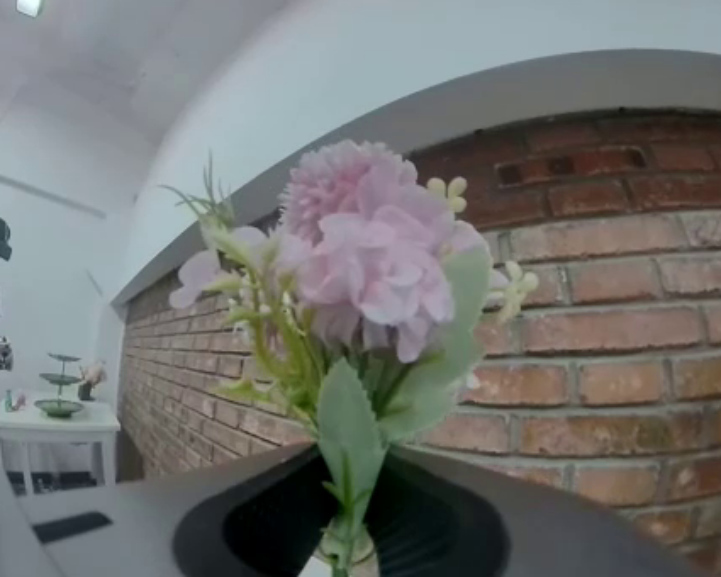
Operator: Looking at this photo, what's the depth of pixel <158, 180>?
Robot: 1.090 m
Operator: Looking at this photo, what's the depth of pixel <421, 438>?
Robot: 0.295 m
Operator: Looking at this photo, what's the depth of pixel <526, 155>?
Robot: 0.331 m
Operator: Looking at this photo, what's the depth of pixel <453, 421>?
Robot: 0.283 m
